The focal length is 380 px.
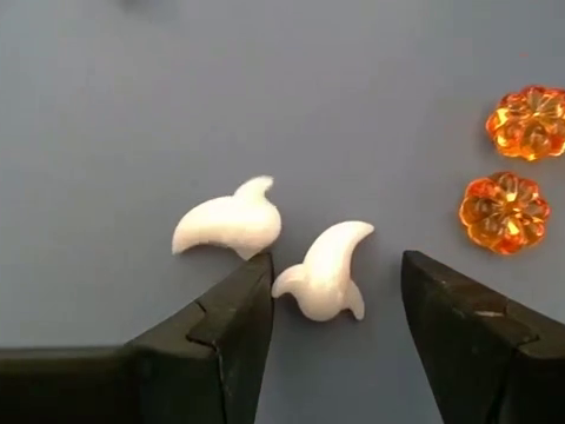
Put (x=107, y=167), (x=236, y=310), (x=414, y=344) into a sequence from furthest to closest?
(x=107, y=167)
(x=414, y=344)
(x=236, y=310)

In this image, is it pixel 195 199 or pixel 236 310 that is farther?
pixel 195 199

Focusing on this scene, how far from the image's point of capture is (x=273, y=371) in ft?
0.338

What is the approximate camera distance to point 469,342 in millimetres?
69

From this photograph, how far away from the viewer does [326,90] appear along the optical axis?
0.400 ft

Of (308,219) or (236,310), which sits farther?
(308,219)

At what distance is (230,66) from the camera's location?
0.126 meters

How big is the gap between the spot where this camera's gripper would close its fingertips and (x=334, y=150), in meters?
0.039

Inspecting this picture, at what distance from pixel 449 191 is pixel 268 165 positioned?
5.4 cm

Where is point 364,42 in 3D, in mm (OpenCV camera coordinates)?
(27, -56, 125)

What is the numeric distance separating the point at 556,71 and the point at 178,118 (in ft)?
0.401

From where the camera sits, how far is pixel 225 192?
4.56 inches

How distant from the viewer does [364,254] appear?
10.9 cm

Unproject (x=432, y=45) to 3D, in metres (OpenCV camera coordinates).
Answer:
(0.049, -0.055, 0.124)

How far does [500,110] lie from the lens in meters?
0.110

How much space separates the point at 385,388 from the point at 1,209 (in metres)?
0.123

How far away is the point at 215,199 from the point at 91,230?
0.038 meters

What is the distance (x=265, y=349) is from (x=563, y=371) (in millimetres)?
62

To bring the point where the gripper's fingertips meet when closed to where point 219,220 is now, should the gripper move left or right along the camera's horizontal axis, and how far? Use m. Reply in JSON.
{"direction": "left", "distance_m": 0.033}

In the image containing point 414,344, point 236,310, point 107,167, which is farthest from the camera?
point 107,167

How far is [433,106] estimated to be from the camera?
11.9 centimetres

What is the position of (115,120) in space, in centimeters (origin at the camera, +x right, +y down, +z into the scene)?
(-5.3, -2.9, 12.4)

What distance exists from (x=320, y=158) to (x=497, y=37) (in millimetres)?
73

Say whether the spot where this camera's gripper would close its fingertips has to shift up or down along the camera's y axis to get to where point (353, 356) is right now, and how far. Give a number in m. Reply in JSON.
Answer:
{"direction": "down", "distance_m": 0.020}

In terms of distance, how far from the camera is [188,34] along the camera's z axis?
130mm

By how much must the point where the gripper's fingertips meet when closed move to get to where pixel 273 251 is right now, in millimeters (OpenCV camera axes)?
(-18, -8, 2)

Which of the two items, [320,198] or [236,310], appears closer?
[236,310]
